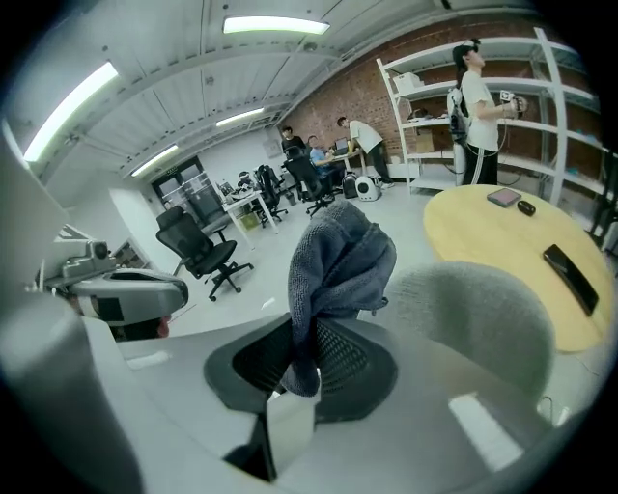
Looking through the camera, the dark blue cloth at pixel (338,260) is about 0.3ft away.
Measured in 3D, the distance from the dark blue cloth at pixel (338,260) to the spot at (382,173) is 10.1ft.
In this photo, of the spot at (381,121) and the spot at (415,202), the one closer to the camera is the spot at (415,202).
